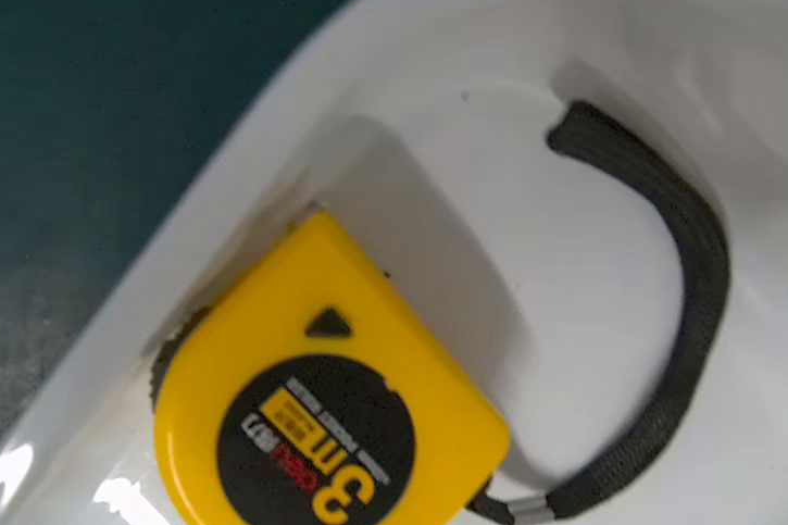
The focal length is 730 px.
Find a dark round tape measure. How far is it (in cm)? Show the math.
Location: (315, 439)
Edge pixels: (217, 450), (415, 450)
Size in the image = 415 - 217 = 198 px
Real size: about 3.5 cm
Distance = focal length * real size / size in the image = 730 * 3.5 / 198 = 12.9 cm
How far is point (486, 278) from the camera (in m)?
0.150
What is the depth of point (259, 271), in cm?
12.1
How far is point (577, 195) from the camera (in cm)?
14.6
